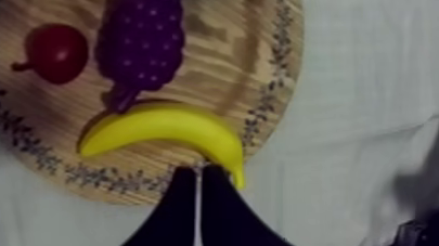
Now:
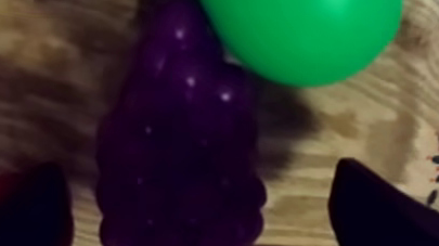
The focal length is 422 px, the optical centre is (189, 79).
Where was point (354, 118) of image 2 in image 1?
[226, 32]
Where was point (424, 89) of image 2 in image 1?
[260, 22]
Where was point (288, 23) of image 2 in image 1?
out of view
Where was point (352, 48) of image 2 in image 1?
out of view
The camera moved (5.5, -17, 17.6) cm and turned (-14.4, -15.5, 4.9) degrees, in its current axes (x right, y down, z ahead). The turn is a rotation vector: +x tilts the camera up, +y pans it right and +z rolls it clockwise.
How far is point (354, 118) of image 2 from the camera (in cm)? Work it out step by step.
In image 1: (226, 32)
Lens distortion: too large to triangulate
Depth: about 18.5 cm
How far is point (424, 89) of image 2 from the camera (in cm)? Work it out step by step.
In image 1: (260, 22)
Lens distortion: too large to triangulate
Depth: about 17.8 cm
